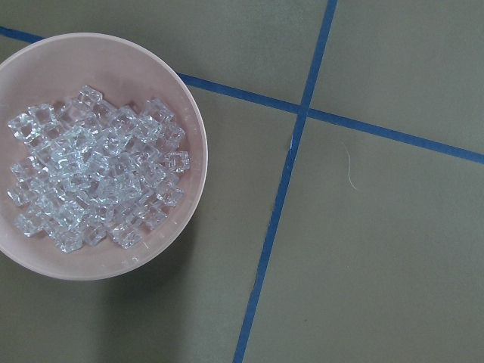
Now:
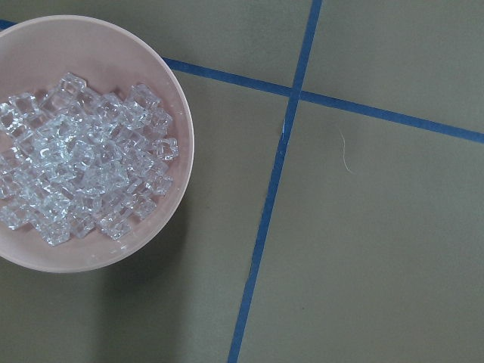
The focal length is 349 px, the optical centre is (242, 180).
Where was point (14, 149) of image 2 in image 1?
[31, 158]
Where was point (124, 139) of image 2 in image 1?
[138, 151]
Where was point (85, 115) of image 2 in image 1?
[100, 127]
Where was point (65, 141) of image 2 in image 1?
[81, 152]
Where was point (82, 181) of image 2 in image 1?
[97, 191]
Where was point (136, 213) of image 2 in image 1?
[147, 223]
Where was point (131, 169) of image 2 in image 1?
[144, 180]
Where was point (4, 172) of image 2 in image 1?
[21, 180]
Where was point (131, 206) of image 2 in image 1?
[143, 216]
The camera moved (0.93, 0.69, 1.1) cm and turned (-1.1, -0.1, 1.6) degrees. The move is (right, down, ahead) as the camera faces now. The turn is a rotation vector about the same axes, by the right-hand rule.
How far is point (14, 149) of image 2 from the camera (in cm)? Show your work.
In image 1: (31, 158)
Lens distortion: small
With the camera's turn undone = (31, 158) rotated by (1.1, 0.1, -1.6) degrees = (31, 157)
Parallax in x = 31 - 14 = 17 px
Pixels from centre = 31 - 242 = -211 px
Depth = (focal length · move right - pixels from centre · move ahead) / parallax = (349 · 0.93 - (-211) · 1.1) / 17 = (324.57 - (-232.1)) / 17 = 556.67 / 17 = 32.7 cm
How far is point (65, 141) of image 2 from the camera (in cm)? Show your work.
In image 1: (81, 152)
Lens distortion: small
With the camera's turn undone = (81, 152) rotated by (1.1, 0.1, -1.6) degrees = (81, 150)
Parallax in x = 81 - 65 = 16 px
Pixels from centre = 81 - 242 = -161 px
Depth = (focal length · move right - pixels from centre · move ahead) / parallax = (349 · 0.93 - (-161) · 1.1) / 16 = (324.57 - (-177.1)) / 16 = 501.67 / 16 = 31.4 cm
